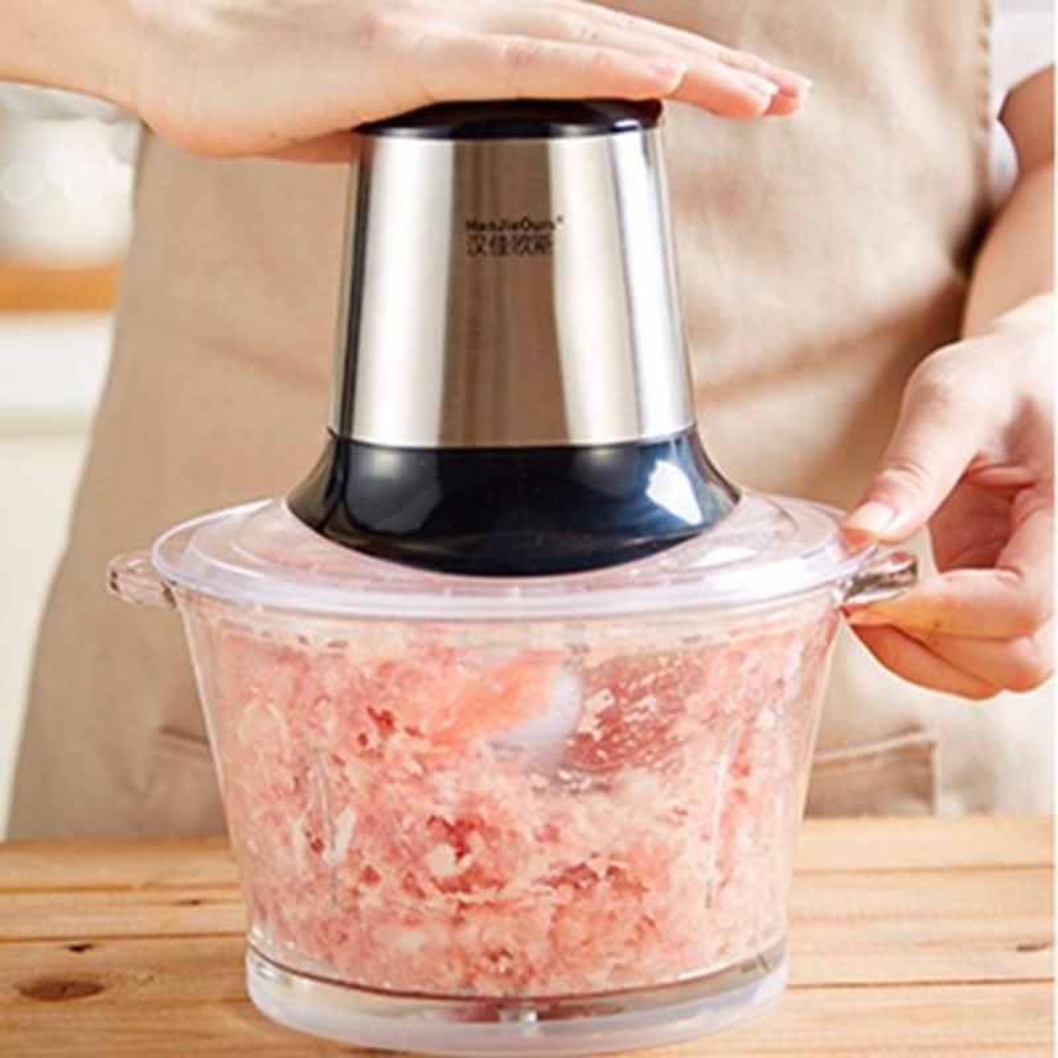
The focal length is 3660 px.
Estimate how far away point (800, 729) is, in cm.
102.8
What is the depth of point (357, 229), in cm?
100.9
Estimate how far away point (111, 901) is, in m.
1.13
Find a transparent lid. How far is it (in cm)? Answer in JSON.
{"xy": [406, 593], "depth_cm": 96.2}
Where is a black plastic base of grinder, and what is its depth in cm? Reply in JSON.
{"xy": [515, 505], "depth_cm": 97.3}
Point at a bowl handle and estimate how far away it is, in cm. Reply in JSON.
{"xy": [881, 579], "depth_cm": 102.8}
